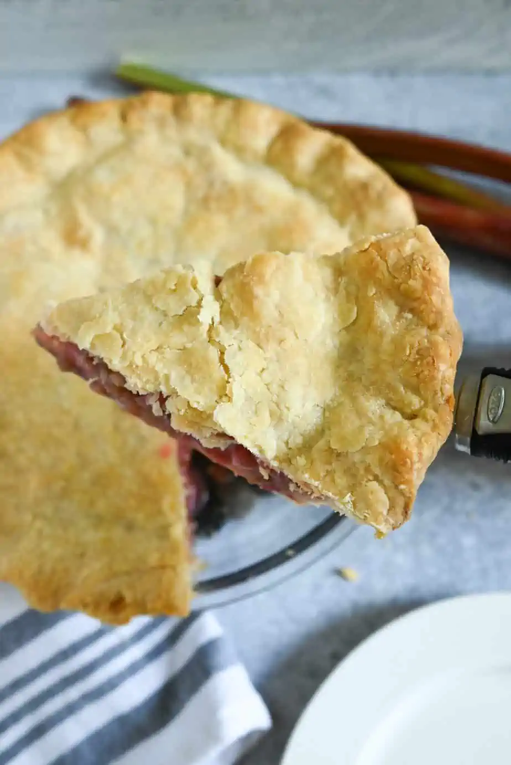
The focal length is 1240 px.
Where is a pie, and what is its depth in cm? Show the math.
Pixel: (287, 367)
Opposite edges: (36, 334), (452, 388)
Apparent size = sqrt((452 - 36)^2 + (388 - 334)^2) = 419 px
Real size: about 12.0 cm
Depth = focal length * real size / apparent size = 1240 * 12.0 / 419 = 35.5 cm
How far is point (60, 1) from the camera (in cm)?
48.0
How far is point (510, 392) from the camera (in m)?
0.405
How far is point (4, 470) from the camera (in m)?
0.408
